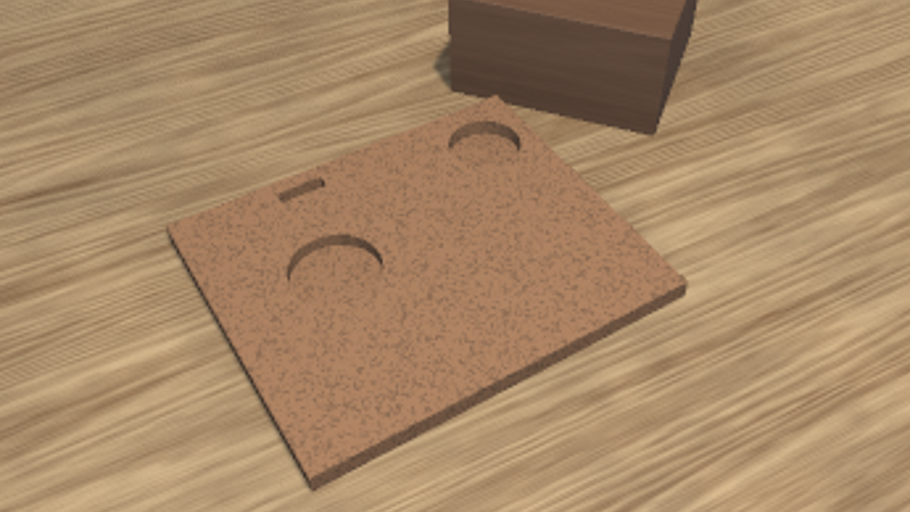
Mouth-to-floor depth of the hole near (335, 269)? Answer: about 6 mm
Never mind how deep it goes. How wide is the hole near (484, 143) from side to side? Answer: about 32 mm
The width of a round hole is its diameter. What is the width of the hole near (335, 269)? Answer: about 38 mm
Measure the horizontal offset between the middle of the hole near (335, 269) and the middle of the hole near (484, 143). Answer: about 95 mm
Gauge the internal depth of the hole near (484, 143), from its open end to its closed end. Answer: about 8 mm
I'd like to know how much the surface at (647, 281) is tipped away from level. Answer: about 1°
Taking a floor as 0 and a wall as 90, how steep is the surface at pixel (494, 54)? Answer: about 90°
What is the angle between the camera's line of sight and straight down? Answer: about 43°
